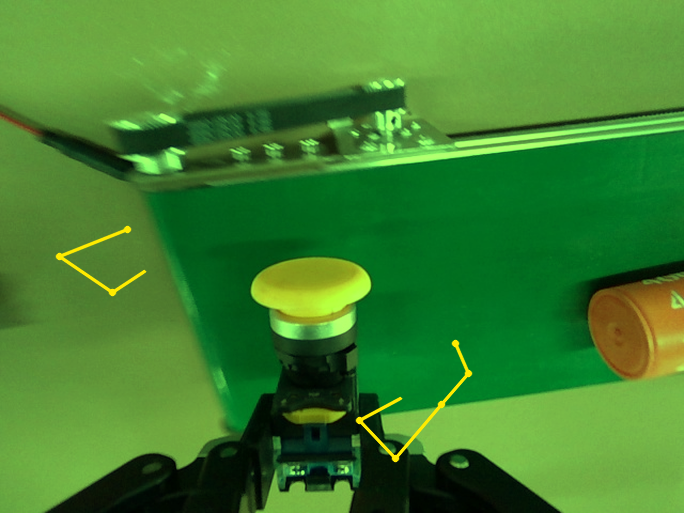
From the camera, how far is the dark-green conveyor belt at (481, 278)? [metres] Roughly 0.201 meters from the viewpoint.
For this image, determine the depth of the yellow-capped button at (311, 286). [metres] Approximately 0.129 meters.
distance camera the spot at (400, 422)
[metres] Around 0.352 meters.
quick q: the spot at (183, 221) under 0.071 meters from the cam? No.
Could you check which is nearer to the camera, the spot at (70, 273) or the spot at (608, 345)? Going with the spot at (608, 345).
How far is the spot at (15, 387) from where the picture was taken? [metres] 0.297 meters, roughly.
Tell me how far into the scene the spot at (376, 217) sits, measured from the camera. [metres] About 0.181 meters from the camera.
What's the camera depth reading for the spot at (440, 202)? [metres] It's roughly 0.181 meters from the lens.
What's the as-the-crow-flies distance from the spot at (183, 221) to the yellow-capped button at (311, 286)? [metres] I get 0.079 meters.
